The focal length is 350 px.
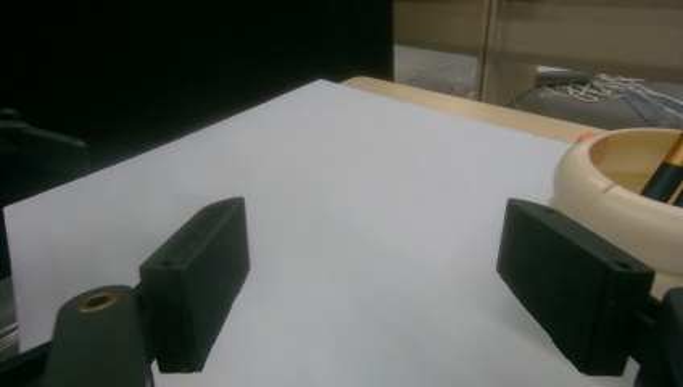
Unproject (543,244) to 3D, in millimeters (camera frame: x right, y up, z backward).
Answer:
(48, -12, -82)

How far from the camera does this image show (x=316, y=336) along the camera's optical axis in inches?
9.22

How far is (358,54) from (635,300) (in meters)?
1.45

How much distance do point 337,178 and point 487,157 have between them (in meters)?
0.16

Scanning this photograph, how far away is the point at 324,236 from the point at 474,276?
0.418 feet

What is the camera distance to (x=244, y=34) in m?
1.19

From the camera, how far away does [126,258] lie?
1.040 feet

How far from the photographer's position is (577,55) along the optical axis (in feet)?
4.41

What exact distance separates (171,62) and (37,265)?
2.971 ft

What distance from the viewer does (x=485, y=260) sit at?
0.27 m

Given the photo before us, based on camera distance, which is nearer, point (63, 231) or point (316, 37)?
point (63, 231)

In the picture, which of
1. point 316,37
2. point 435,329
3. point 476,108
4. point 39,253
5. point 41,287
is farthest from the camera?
point 316,37

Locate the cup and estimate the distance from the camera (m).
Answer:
(620, 194), 0.164 m

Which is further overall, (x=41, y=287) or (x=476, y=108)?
(x=476, y=108)

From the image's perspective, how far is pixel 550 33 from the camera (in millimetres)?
1360

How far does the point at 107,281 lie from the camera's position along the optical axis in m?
0.30

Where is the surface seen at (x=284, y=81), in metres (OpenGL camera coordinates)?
(-0.217, 0.439, -1.350)

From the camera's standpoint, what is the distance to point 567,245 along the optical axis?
74 millimetres
